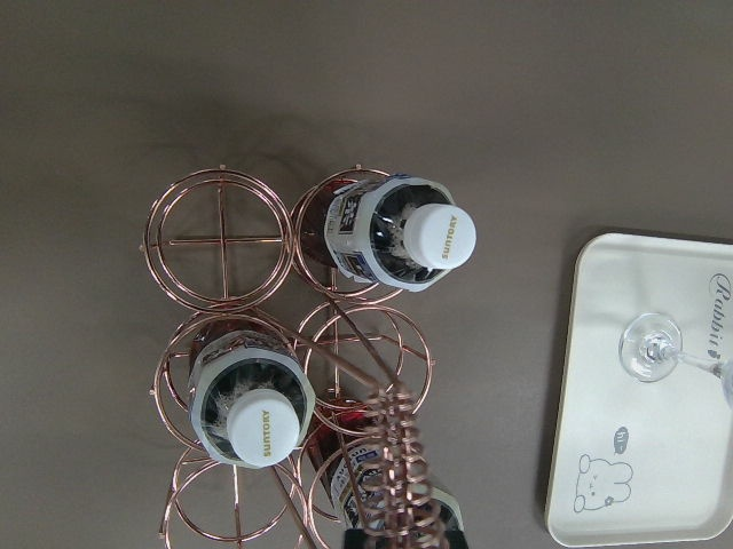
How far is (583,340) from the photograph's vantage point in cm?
51.5

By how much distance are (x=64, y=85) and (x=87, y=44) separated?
0.117ft

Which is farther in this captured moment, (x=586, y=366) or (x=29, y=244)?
(x=586, y=366)

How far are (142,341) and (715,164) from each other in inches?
22.11

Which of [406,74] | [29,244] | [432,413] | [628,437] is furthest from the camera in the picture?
[628,437]

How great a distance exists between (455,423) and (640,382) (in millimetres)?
198

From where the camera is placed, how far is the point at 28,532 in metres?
0.427

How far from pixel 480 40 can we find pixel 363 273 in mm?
276

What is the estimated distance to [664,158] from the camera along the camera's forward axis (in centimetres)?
51.6

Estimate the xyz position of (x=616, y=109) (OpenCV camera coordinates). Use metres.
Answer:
(0.234, -0.158, 0.500)

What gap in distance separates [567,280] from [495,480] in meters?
0.204

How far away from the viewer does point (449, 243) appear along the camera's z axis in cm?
25.4

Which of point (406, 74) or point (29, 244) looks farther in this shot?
point (406, 74)

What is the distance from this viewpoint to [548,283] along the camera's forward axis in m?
0.503

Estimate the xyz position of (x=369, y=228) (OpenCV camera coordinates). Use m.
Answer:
(0.001, -0.026, 0.283)

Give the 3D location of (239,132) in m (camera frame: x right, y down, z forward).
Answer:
(-0.103, -0.118, 0.431)

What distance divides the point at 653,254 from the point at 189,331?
435 mm

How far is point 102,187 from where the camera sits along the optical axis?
41.3cm

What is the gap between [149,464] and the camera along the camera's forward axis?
44.2cm

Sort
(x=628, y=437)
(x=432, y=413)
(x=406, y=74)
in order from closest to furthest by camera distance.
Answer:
(x=406, y=74)
(x=432, y=413)
(x=628, y=437)

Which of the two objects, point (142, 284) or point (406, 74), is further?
point (406, 74)

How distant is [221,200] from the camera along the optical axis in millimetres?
429

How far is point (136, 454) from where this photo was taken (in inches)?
17.30
